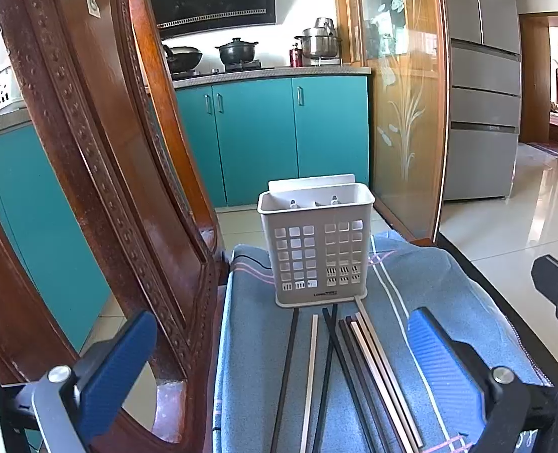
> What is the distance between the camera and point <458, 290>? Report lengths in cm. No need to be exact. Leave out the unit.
41
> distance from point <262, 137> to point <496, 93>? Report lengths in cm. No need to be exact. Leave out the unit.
149
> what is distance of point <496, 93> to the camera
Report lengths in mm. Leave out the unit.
1422
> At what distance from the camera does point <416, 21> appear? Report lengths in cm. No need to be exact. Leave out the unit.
94
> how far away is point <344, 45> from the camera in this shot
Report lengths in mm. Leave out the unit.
1828
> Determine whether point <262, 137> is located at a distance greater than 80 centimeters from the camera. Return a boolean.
true
